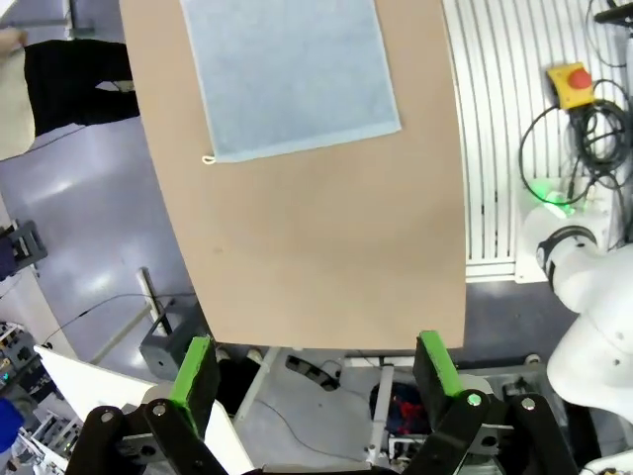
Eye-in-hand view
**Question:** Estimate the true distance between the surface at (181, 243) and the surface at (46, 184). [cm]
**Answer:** Around 213.9 cm.

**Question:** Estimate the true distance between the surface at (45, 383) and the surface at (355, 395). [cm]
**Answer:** Around 341.6 cm.

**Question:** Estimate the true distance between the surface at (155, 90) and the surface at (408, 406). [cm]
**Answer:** Around 195.7 cm.

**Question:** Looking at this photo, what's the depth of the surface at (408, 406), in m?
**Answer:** 1.876 m.

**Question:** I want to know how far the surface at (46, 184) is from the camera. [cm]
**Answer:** I'd estimate 206.6 cm.

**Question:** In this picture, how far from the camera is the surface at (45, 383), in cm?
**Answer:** The camera is 296.6 cm from the surface at (45, 383).

